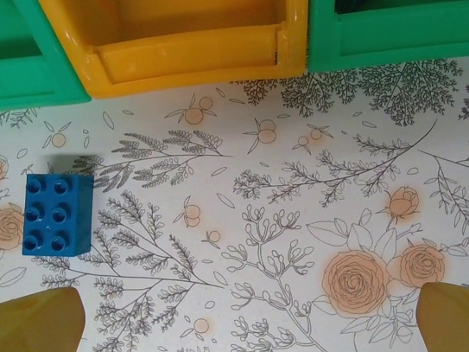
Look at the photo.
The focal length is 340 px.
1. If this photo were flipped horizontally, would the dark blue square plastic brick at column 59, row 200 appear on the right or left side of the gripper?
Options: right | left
right
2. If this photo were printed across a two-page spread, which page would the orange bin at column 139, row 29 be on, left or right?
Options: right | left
left
